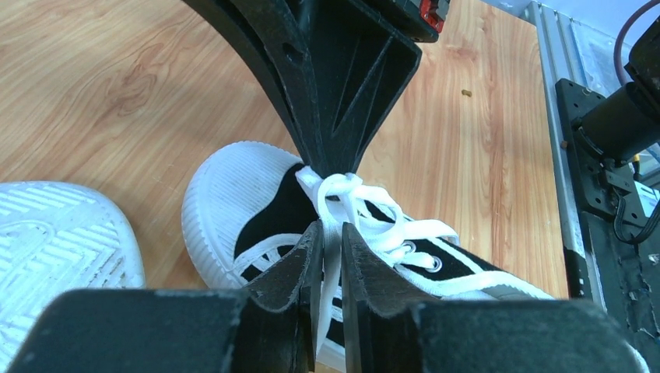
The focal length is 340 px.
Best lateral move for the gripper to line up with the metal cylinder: right.
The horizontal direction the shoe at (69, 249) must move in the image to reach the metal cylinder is right.
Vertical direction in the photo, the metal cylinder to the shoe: down.
